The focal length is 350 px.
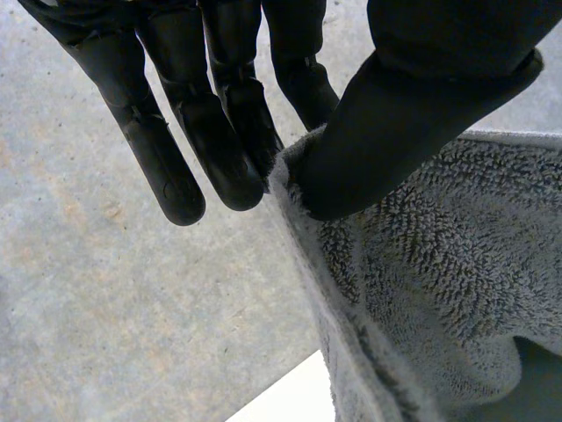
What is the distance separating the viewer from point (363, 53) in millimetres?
762

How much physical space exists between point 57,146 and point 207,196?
0.860 feet

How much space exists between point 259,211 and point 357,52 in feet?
1.389

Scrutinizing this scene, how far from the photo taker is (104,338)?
0.558 metres

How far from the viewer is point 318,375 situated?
1.857 ft

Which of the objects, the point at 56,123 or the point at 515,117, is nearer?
the point at 56,123

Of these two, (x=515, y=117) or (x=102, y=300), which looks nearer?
(x=102, y=300)

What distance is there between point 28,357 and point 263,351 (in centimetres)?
37.2

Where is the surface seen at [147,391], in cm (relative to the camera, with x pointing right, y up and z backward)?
(-22.3, -29.4, -56.5)

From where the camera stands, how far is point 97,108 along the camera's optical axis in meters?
0.601

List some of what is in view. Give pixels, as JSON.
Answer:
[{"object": "towel", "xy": [430, 272]}]

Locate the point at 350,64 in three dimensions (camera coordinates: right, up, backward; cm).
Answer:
(15.1, 32.6, -74.9)

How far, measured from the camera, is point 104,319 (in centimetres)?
56.2

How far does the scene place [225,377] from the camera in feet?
1.967

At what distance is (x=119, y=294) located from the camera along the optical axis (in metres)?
0.573

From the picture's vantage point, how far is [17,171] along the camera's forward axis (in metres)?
0.556

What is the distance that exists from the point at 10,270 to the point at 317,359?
20.68 inches
